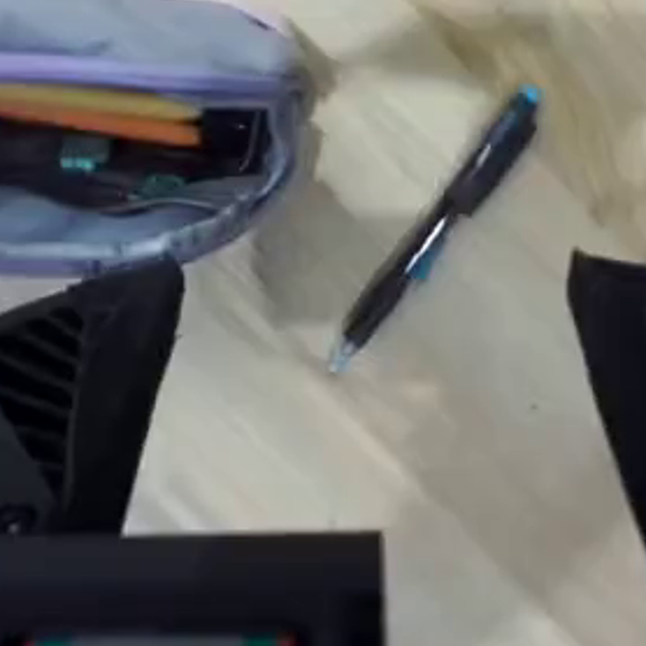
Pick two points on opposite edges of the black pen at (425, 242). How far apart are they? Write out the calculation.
Actual size ≈ 14.6 cm
Endpoints: (330, 367), (537, 98)
Size in pixels = sqrt((537 - 330)^2 + (367 - 98)^2) = 339 px
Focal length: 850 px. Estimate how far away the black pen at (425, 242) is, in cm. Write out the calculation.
Distance = focal length * actual size / size in pixels = 850 * 14.6 / 339 = 36.6 cm
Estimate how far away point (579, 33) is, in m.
0.341
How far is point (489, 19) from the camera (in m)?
0.341
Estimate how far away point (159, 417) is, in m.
0.386
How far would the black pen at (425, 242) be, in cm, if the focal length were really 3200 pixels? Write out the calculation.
Distance = focal length * actual size / size in pixels = 3200 * 14.6 / 339 = 137.8 cm
